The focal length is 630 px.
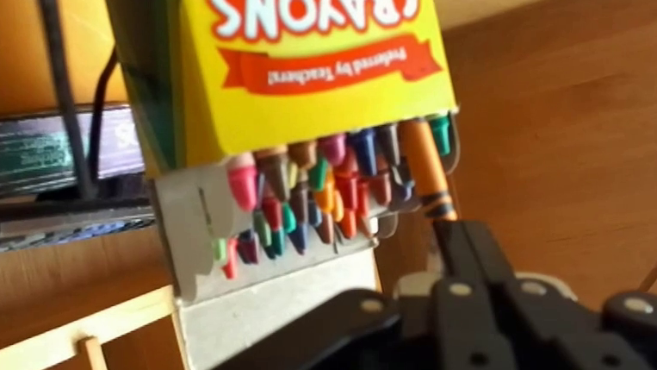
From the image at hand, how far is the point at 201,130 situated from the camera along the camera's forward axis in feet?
0.47

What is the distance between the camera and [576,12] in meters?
0.51

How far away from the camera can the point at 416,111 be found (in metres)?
0.17

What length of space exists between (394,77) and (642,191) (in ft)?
1.40

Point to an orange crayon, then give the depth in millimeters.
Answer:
(429, 170), 168 millimeters

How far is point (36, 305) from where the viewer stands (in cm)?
44.5

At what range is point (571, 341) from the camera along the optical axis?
0.333 feet

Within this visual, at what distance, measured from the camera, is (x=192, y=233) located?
0.545ft

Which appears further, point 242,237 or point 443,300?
point 242,237

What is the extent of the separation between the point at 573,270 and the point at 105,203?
43.8 cm

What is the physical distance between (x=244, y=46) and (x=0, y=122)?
9.4 centimetres

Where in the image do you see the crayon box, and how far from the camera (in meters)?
(306, 15), 0.152 meters

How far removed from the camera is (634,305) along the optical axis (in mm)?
118

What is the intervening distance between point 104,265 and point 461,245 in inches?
16.97

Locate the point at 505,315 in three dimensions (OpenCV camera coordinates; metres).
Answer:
(0.035, 0.026, 0.123)

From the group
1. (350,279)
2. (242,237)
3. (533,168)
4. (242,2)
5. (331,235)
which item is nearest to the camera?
(242,2)

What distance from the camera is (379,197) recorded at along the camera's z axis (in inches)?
7.38

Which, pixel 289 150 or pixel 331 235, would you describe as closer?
pixel 289 150

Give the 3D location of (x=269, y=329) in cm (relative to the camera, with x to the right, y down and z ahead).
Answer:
(-1.9, 4.7, 20.8)
